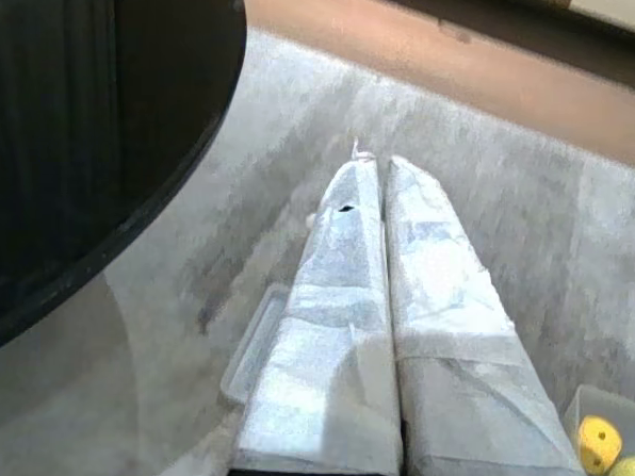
(1) Tell me how far into the scene the spot at pixel (x=457, y=55) sits, measured from the camera. [m]
Solution: 1.5 m
(2) What's the camera's distance to the spot at pixel (x=121, y=274)? [m]
Solution: 0.9 m
(3) Estimate the real-world distance between the spot at pixel (x=575, y=67) and the spot at pixel (x=260, y=12). [m]
Solution: 0.7 m
(4) Is the spot at pixel (x=401, y=111) at a shallower depth than the spot at pixel (x=575, y=67)? Yes or no?
Solution: Yes
